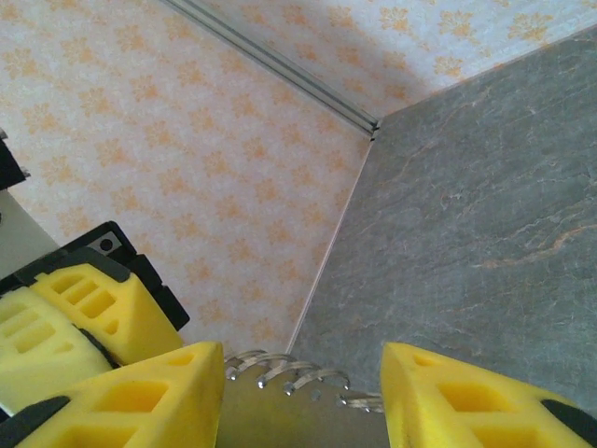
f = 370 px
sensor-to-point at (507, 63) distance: 21.3 inches.
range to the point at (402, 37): 23.4 inches.
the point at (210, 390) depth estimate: 3.2 inches.
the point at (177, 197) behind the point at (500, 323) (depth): 14.1 inches.
